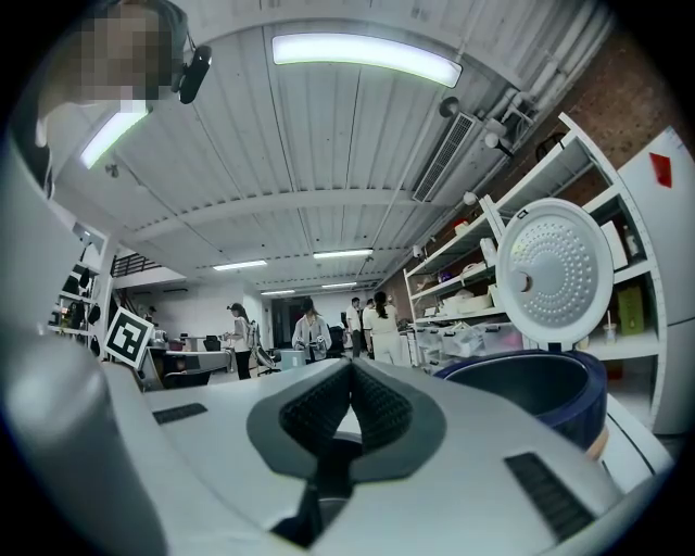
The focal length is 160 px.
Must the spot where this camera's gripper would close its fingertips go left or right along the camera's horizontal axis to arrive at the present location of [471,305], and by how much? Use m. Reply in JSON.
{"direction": "right", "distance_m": 1.247}

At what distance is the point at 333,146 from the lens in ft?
4.804

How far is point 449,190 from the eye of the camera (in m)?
1.801

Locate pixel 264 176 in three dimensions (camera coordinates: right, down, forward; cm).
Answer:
(-106.3, -124.7, 166.6)

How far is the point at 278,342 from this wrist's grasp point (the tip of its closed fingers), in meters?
5.743

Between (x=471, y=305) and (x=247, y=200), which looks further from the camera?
(x=247, y=200)

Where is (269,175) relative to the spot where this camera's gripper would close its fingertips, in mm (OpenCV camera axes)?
(-983, -1305, 1562)

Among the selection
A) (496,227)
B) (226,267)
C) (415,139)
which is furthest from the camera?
(226,267)

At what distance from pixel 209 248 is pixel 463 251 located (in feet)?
15.171

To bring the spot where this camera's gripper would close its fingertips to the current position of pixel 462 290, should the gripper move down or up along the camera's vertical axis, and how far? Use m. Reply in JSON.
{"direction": "down", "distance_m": 0.098}

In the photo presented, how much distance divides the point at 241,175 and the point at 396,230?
9.522 feet

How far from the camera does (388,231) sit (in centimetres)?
334.9

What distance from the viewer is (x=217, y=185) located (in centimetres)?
156.0

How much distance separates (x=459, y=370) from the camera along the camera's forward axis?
0.262 meters

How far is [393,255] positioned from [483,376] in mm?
4485

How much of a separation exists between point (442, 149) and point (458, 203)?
0.981m

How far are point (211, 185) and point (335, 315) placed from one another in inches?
183.90

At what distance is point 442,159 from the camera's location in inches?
56.35

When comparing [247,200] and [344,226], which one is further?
[344,226]

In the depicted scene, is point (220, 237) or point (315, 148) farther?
point (220, 237)

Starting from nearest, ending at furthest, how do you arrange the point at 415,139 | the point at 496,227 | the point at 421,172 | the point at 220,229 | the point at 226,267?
the point at 496,227 < the point at 415,139 < the point at 421,172 < the point at 220,229 < the point at 226,267

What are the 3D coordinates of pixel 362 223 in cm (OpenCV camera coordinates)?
(19.0, -103.5, 294.6)

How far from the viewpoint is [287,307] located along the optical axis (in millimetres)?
5215

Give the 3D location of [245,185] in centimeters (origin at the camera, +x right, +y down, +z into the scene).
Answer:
(-134.5, -119.3, 170.5)

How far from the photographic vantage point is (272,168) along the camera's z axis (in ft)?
5.222

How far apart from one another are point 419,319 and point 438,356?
73.5cm

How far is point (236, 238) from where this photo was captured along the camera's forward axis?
271.8 centimetres
